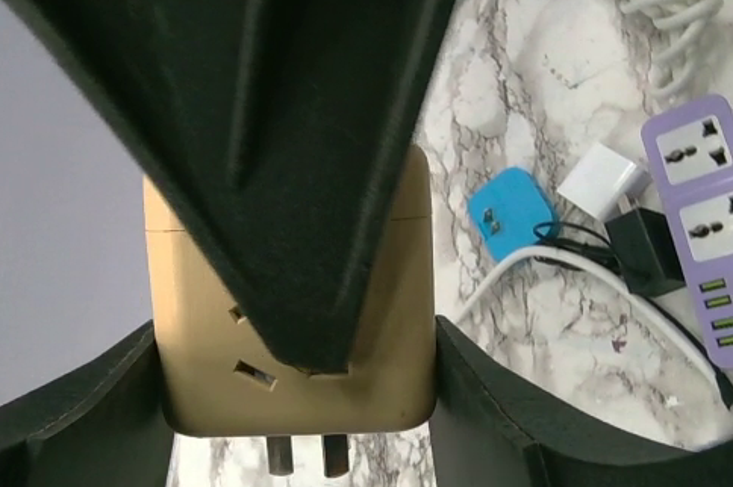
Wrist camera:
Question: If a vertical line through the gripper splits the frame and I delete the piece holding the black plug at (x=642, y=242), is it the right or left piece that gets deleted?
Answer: right

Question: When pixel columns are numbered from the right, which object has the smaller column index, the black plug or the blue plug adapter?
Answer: the black plug

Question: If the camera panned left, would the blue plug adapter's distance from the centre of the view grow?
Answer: yes

